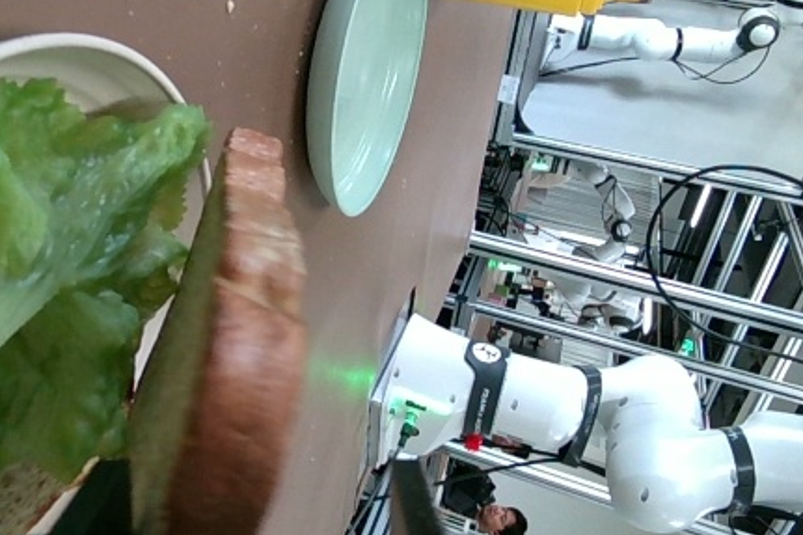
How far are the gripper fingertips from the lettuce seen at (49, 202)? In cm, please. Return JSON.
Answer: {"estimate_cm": 9}
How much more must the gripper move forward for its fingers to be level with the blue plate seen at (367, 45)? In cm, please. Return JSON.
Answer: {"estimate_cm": 35}
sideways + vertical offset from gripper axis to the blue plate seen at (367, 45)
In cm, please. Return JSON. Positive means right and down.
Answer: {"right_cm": 5, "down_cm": -15}
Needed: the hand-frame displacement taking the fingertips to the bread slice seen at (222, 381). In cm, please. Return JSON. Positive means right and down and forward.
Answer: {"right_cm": 0, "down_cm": -4, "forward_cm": -4}
